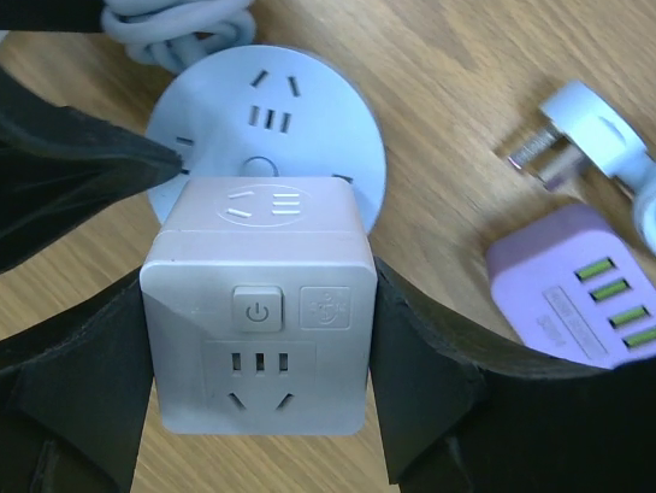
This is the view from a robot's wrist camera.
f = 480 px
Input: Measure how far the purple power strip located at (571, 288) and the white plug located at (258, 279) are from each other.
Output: 128 mm
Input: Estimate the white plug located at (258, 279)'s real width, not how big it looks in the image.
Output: 57 mm
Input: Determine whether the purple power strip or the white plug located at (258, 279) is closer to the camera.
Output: the white plug
